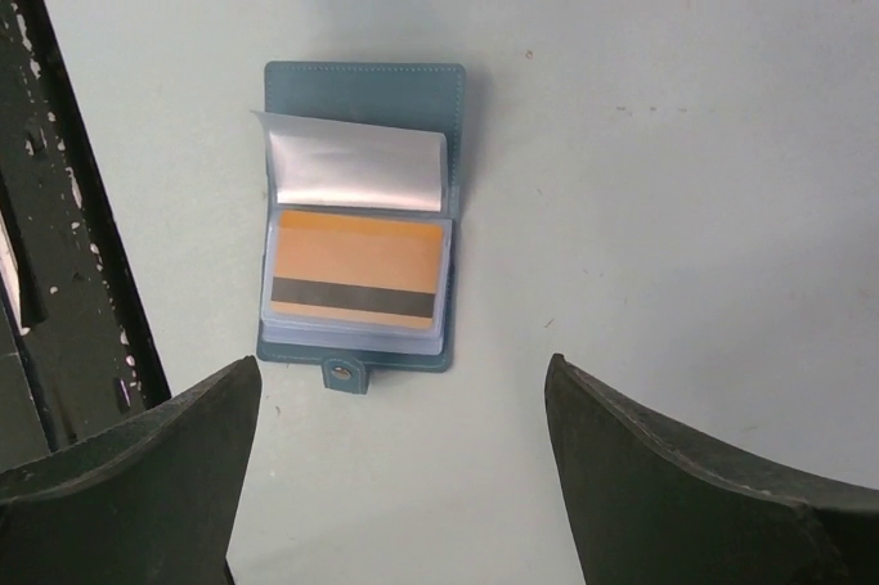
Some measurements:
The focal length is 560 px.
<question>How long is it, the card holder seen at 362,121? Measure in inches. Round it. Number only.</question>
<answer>7</answer>
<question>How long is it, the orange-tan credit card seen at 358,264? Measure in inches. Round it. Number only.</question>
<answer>3</answer>
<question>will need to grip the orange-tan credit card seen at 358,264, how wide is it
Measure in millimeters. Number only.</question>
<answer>55</answer>
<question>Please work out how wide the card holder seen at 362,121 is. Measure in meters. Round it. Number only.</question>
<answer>0.10</answer>
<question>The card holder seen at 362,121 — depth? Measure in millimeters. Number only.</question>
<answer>283</answer>
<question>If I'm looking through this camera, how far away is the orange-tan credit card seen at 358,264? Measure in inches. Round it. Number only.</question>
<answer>11</answer>
